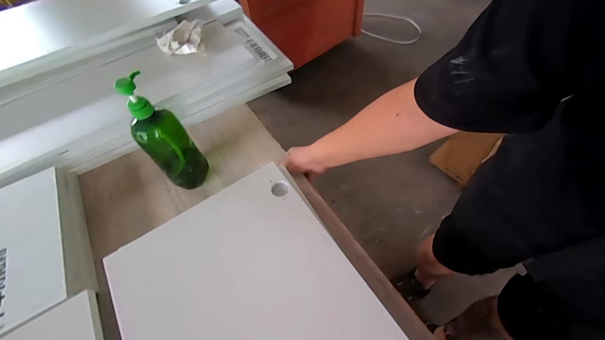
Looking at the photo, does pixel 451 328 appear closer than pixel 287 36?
Yes

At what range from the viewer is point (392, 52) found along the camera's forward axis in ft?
5.754

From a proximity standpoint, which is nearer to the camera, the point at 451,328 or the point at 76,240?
the point at 76,240

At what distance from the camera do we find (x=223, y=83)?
73.2 centimetres

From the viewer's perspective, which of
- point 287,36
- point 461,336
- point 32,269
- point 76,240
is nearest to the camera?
point 32,269

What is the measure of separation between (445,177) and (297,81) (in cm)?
102.7

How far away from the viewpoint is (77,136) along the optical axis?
621 mm

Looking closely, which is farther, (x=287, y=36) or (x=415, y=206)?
(x=287, y=36)

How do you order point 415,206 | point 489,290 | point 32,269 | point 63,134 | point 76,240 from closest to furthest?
point 32,269, point 76,240, point 63,134, point 489,290, point 415,206

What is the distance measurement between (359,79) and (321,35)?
0.361 m

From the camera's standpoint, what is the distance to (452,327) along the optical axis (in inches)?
31.36

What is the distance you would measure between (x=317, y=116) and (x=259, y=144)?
106.4 centimetres

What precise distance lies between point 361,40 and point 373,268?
1681 millimetres

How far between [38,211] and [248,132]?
453 millimetres

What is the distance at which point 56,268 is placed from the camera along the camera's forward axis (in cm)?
46.3

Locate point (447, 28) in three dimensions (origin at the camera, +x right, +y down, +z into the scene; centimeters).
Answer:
(102.6, -100.0, 188.8)

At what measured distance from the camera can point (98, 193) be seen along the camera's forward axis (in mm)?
623

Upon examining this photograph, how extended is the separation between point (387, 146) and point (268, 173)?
0.237 m

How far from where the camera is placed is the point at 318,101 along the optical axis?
170.5 cm

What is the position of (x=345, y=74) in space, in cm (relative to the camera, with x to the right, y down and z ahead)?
(27.9, -62.2, 173.2)

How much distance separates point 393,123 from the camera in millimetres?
393

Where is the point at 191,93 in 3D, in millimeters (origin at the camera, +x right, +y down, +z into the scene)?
(-296, -205, 712)

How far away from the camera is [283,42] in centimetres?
154.0
